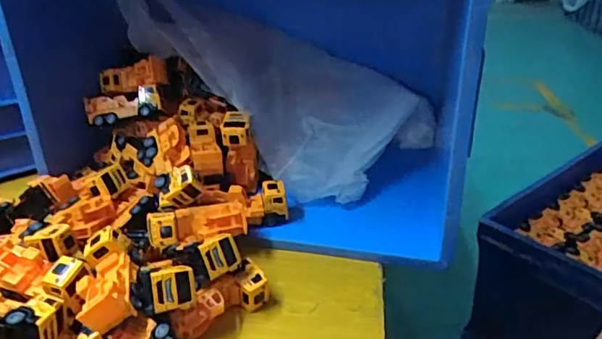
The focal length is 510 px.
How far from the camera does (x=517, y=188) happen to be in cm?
268.4

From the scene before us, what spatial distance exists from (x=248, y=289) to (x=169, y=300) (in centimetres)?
8.7

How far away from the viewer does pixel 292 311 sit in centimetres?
51.2

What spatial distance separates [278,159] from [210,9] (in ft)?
0.711

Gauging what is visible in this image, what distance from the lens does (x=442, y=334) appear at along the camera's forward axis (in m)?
1.284

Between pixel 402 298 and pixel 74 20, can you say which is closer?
pixel 74 20

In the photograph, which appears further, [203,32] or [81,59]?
[81,59]

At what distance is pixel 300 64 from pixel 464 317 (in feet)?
2.827

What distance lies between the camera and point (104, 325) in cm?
42.2

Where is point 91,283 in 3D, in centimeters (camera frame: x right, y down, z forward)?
(-18.4, 10.0, 44.5)

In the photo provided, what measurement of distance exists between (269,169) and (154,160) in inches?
5.84

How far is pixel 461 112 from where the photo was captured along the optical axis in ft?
1.574

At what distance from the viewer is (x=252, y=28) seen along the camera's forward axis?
69.9 centimetres

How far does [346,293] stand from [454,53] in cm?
39.6

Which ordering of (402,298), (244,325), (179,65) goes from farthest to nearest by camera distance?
(402,298)
(179,65)
(244,325)

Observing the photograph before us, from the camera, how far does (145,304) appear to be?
44.9 centimetres

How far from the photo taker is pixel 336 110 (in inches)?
27.50

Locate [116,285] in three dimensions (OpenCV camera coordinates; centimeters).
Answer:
(-15.8, 9.8, 43.4)

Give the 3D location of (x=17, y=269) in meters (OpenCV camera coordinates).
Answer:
(-0.265, 0.094, 0.468)

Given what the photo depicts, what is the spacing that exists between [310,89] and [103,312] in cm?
41.1

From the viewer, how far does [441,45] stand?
725mm

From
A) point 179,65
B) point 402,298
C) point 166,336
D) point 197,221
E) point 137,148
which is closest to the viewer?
point 166,336

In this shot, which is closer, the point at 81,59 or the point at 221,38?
the point at 221,38
